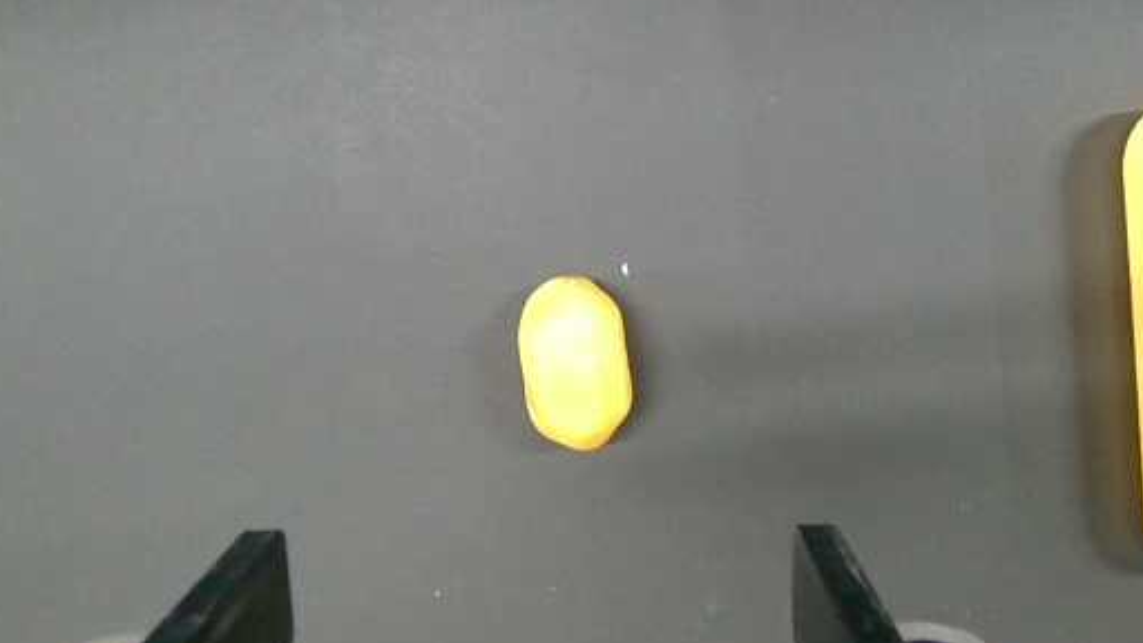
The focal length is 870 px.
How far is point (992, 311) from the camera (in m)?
0.480
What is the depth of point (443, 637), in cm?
50.7
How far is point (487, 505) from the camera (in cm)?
49.9
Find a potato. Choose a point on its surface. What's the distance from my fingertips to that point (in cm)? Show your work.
Where the fingertips would meet: at (544, 584), depth ≈ 16.4 cm
Potato: at (574, 365), depth ≈ 44.1 cm
Forward = object depth - fingertip depth = 44.1 - 16.4 = 27.7 cm
Right of the fingertips ≈ -0.2 cm
Down from the fingertips ≈ -0.8 cm
Total distance = √(forward² + right² + down²) = √(27.7² + (-0.2)² + (-0.8)²) = 27.7 cm
